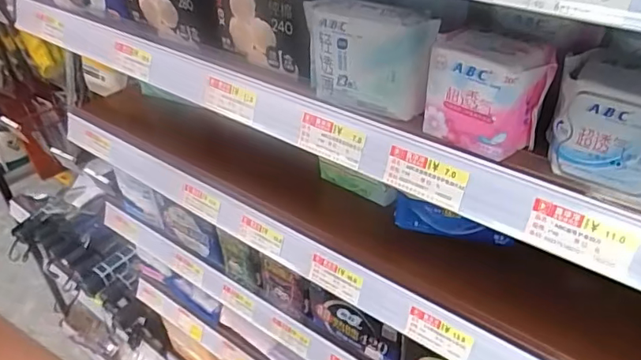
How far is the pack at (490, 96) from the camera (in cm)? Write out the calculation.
Opposite edges: (430, 55), (552, 83)
Physical size ≈ 8.7 cm
Size in pixels = sqrt((552 - 430)^2 + (83 - 55)^2) = 125 px
Focal length ≈ 510 px
Depth = focal length * physical size / size in pixels = 510 * 8.7 / 125 = 35.5 cm
